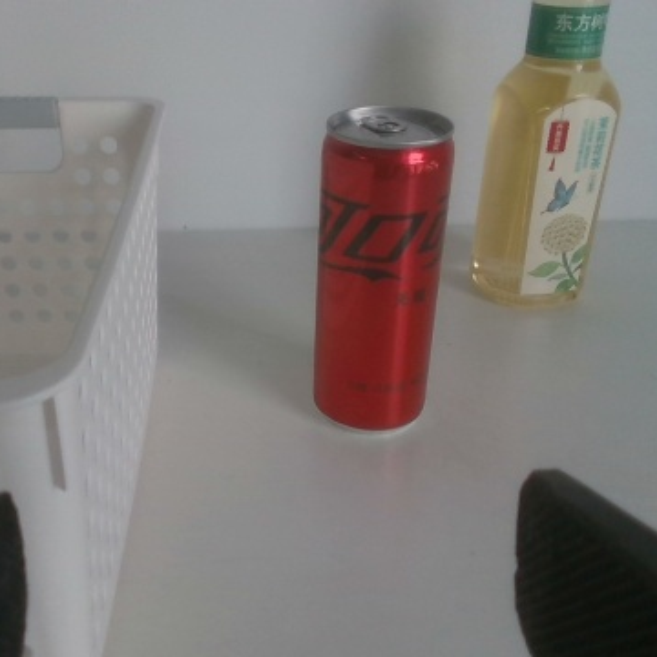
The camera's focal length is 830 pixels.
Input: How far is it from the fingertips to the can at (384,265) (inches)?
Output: 9.5 inches.
